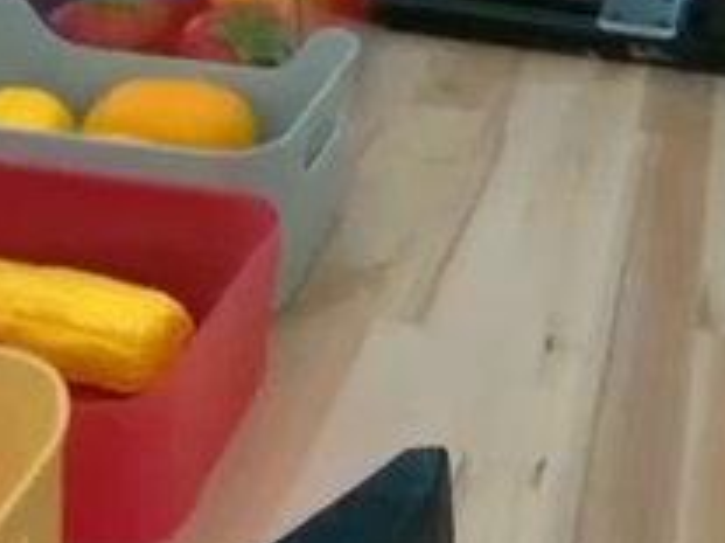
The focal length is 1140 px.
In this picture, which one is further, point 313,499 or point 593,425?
point 593,425

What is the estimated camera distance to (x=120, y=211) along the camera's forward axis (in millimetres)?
440

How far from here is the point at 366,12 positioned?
0.709 m

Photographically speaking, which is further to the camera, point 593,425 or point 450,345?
point 450,345

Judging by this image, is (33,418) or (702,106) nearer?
(33,418)

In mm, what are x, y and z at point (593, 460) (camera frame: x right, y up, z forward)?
(84, -68, 400)

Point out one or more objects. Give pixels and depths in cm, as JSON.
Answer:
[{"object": "yellow corn", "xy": [43, 317], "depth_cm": 42.1}]

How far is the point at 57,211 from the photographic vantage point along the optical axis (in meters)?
0.447

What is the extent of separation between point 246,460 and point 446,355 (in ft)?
0.310

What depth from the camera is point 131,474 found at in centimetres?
34.4

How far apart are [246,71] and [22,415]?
26.3 centimetres

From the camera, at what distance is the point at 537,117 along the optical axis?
2.120 ft

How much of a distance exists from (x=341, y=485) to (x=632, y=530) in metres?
0.100

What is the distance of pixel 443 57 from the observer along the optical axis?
2.348ft

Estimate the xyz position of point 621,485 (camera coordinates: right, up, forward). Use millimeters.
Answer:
(91, -75, 387)

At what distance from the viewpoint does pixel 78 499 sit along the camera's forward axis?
34.9cm

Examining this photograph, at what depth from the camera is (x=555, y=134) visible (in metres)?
0.624

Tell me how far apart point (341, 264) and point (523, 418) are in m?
0.129
